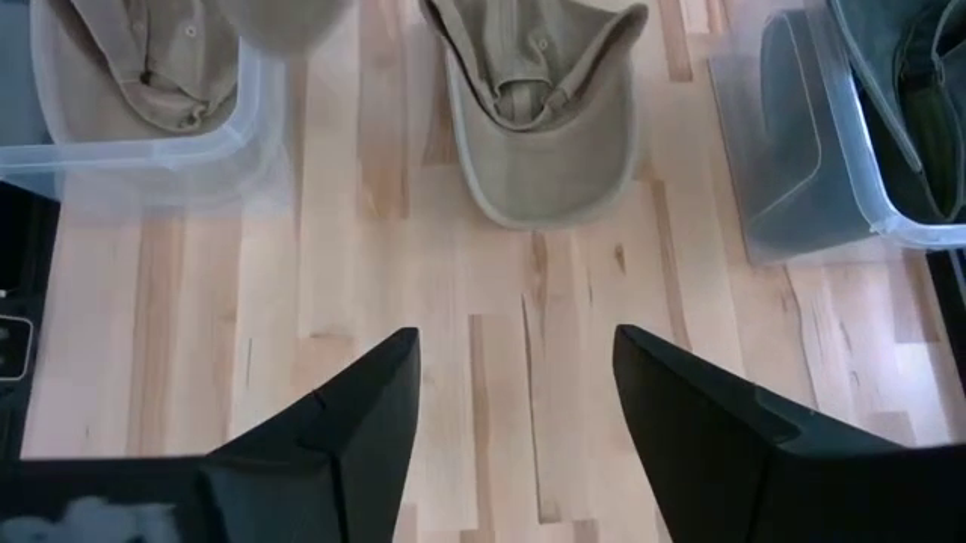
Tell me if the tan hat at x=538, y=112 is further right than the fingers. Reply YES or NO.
YES
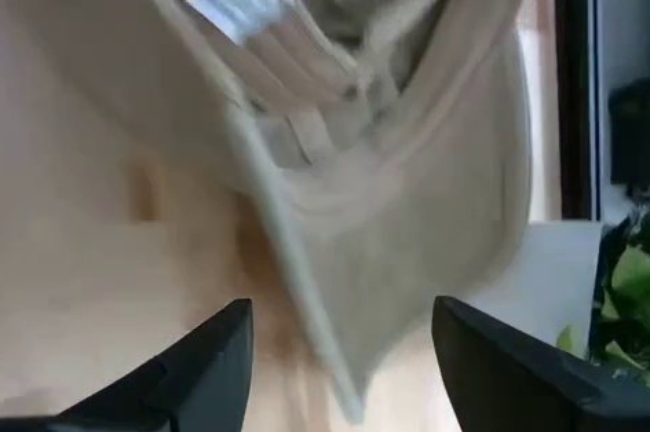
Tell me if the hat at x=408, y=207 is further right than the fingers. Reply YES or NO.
YES
